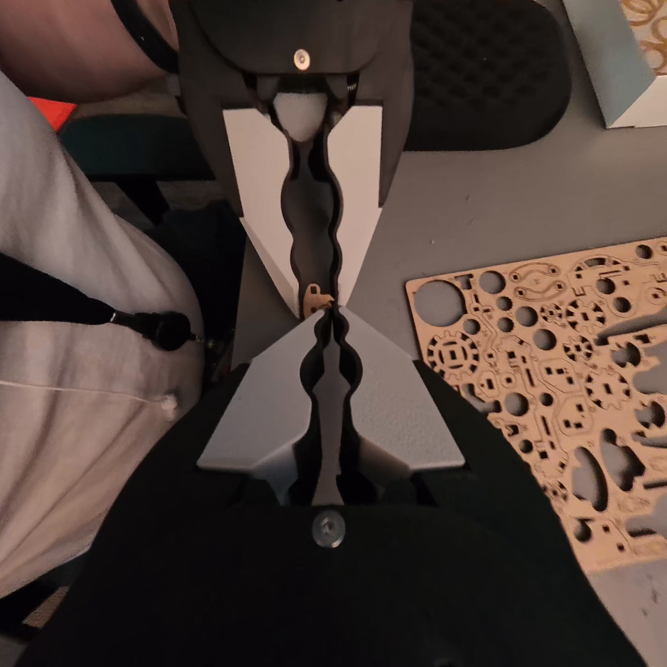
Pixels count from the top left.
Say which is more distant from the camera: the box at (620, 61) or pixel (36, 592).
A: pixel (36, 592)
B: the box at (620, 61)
A

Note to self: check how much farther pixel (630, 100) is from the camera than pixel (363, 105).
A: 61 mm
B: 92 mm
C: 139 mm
A

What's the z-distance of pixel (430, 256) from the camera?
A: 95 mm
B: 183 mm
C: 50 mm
B

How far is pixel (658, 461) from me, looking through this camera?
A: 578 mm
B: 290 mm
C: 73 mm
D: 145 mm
D

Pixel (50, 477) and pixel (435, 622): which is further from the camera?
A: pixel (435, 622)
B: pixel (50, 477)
B

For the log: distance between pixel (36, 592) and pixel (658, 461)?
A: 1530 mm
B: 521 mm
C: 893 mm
B

